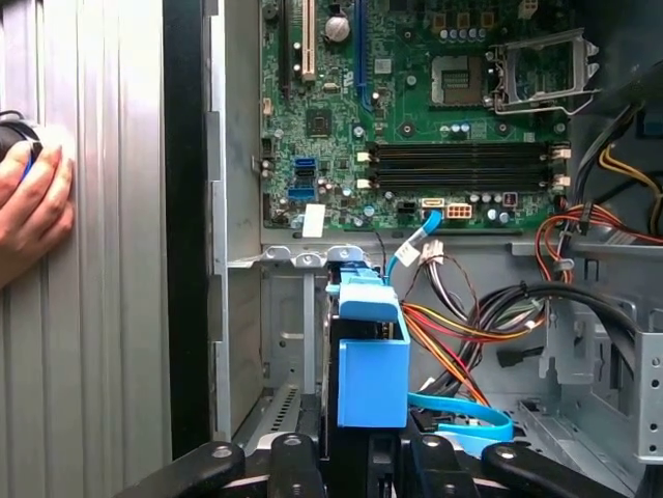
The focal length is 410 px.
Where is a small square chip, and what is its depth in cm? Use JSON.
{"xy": [318, 118], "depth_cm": 33.5}
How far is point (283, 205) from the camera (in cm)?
34.2
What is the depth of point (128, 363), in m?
0.383
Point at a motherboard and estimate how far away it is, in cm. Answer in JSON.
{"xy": [408, 108], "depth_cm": 33.2}
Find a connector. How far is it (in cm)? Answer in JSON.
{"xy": [457, 212], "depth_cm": 32.4}
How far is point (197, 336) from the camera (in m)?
0.190
